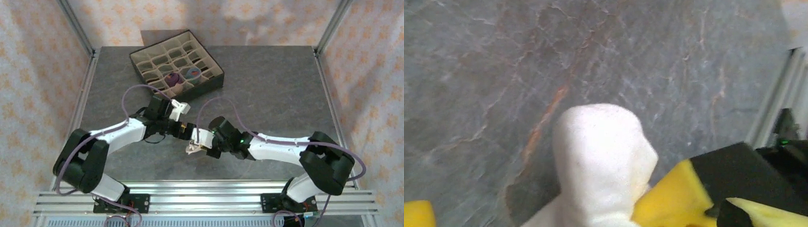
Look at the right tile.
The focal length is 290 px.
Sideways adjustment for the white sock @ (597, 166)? Right by 0.9 cm.
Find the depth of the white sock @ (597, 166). Around 11.8 cm.
